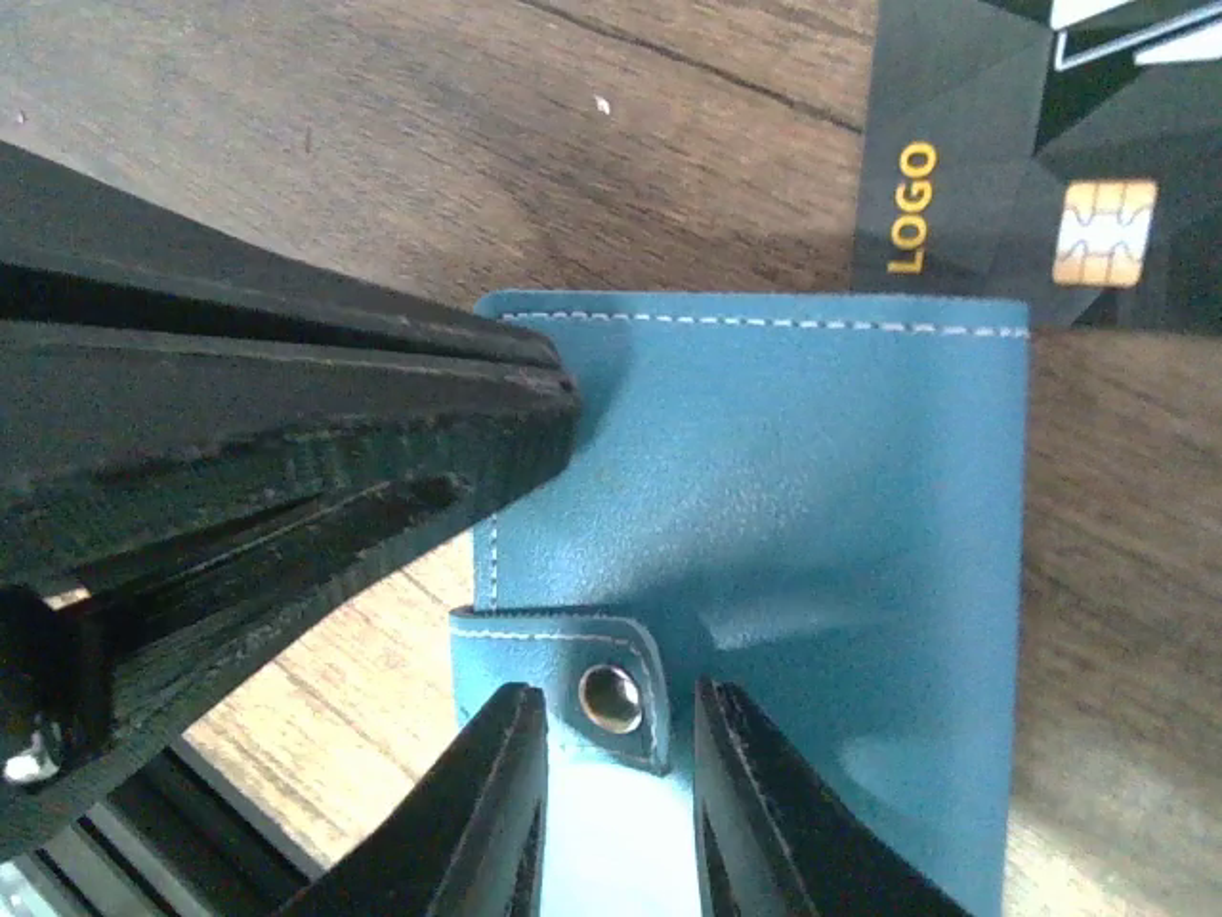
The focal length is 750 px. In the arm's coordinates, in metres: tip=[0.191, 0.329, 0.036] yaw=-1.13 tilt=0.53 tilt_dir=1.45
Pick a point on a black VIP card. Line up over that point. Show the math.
Black VIP card: pixel (1041, 170)
Spot straight below the gripper: (619, 727)
Gap right in the picture ~ 0.043 m
Gap up in the picture ~ 0.068 m
Picture right, in the arm's axes = (cos(yaw), sin(yaw)) = (cos(-1.13), sin(-1.13)) = (0.427, -0.904)
Picture up, in the arm's axes = (-sin(yaw), cos(yaw)) = (0.904, 0.427)
Move = gap right * picture right + gap up * picture up = 0.043 * (0.427, -0.904) + 0.068 * (0.904, 0.427) = (0.080, -0.010) m
New position = tip + move = (0.191, 0.329) + (0.080, -0.010) = (0.271, 0.319) m
Distance to move = sqrt(0.080**2 + (-0.010)**2) = 0.081 m
Lined up to begin with (within 0.02 m)? 0.081 >= 0.02, so no
